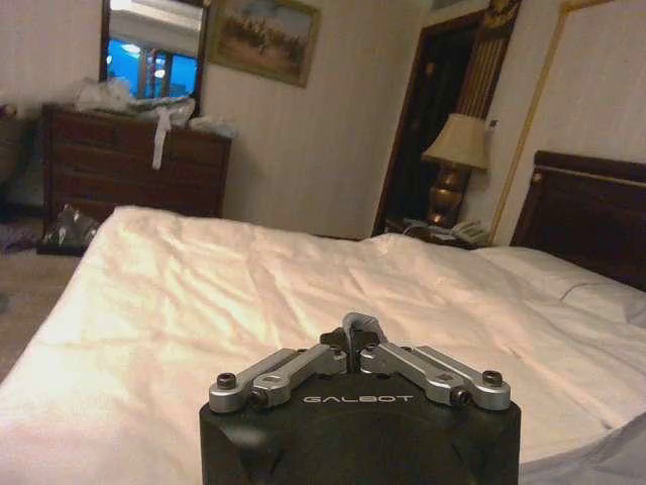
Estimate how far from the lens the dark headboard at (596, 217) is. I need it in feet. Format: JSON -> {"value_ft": 6.3}
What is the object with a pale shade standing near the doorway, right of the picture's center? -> a table lamp
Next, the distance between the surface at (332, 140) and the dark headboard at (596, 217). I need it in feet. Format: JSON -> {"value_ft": 7.7}
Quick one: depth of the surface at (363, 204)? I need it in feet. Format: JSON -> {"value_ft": 13.2}
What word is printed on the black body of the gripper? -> GALBOT
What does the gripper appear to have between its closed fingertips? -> a small grey object, possibly cloth
